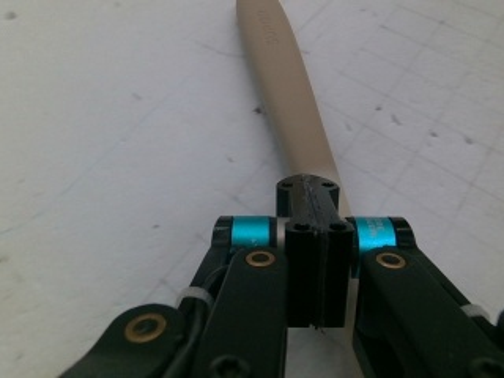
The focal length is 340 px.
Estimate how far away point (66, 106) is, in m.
0.157
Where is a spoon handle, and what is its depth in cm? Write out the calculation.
Position in the image: (289, 87)
Opposite edges: (260, 101), (309, 85)
Size in pixels = sqrt((309 - 260)**2 + (101 - 85)**2) = 52 px
Real size ~ 2.2 cm
Distance = focal length * real size / size in pixels = 340 * 2.2 / 52 = 14.4 cm
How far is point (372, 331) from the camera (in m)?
0.066
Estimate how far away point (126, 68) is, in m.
0.166
